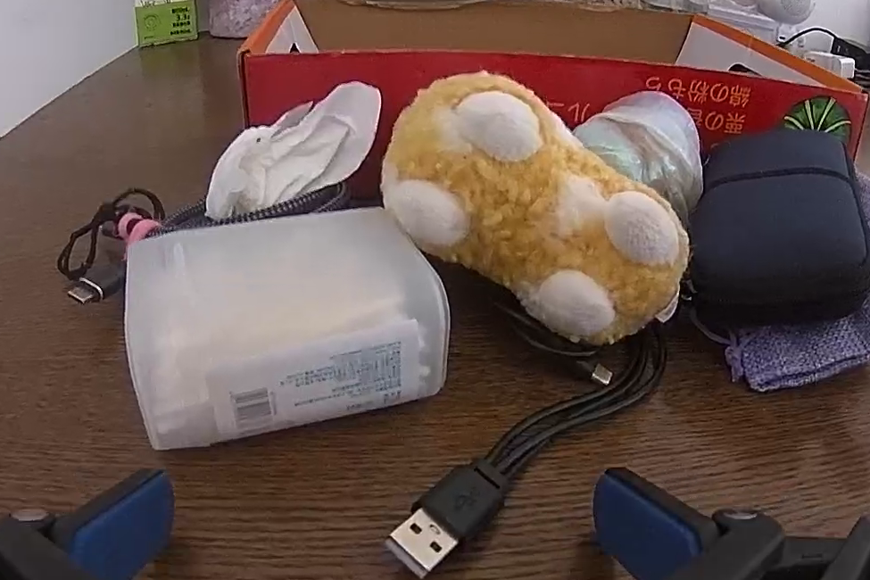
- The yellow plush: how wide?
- 5.0 cm
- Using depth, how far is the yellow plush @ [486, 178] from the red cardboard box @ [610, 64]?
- 13.5 cm
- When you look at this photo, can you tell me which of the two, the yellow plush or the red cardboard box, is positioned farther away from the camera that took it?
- The red cardboard box
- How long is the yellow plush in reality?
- 9.7 cm
